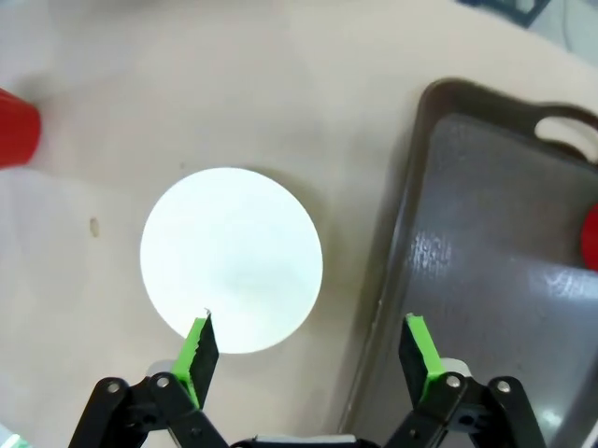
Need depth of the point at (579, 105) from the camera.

20.7 centimetres

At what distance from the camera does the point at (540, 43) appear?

20.5 centimetres

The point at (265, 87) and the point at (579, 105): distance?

26.6 centimetres

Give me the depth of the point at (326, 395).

25.5 centimetres

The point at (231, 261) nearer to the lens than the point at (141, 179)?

yes

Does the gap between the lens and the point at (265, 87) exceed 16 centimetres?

yes

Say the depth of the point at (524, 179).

22.0 centimetres

